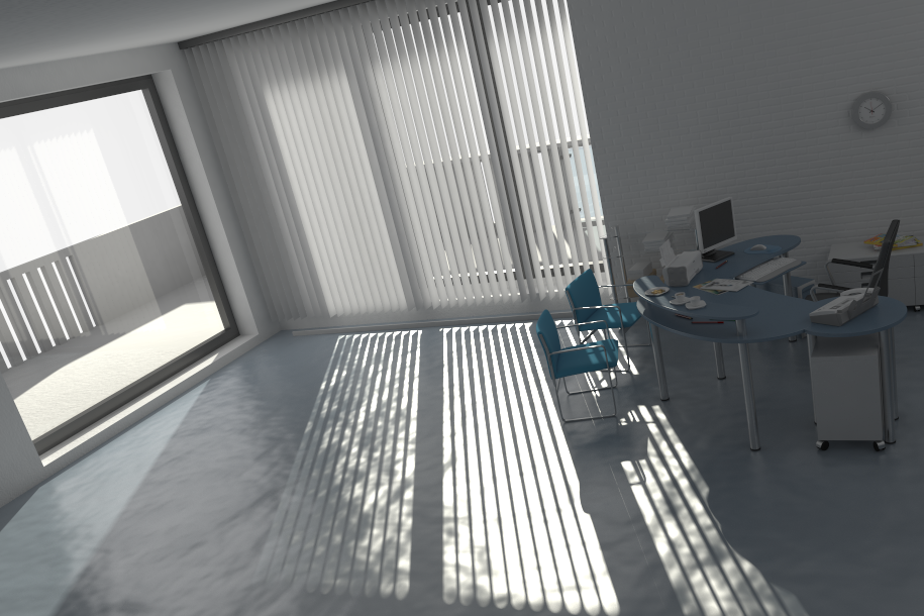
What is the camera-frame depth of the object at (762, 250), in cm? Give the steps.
Opposite edges: (744, 250), (781, 250)
True size across the line of sight ≈ 27.9 cm
Size in the image = 781 − 744 = 37 px
Focal length ≈ 900 px
Depth = focal length × true size ÷ size in the image = 900 × 27.9 ÷ 37 = 678.6 cm
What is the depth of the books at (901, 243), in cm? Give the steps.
Opposite edges: (874, 243), (921, 241)
True size across the line of sight ≈ 36.9 cm
Size in the image = √((921 − 874)² + (243 − 241)²) = 47 px
Depth = focal length × true size ÷ size in the image = 900 × 36.9 ÷ 47 = 706.6 cm
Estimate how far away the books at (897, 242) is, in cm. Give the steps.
Opposite edges: (868, 242), (920, 241)
True size across the line of sight ≈ 41.1 cm
Size in the image = √((920 − 868)² + (242 − 241)²) = 52 px
Depth = focal length × true size ÷ size in the image = 900 × 41.1 ÷ 52 = 711.3 cm
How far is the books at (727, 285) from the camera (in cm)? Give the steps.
Opposite edges: (695, 286), (750, 285)
True size across the line of sight ≈ 36.9 cm
Size in the image = √((750 − 695)² + (286 − 285)²) = 55 px
Depth = focal length × true size ÷ size in the image = 900 × 36.9 ÷ 55 = 603.8 cm
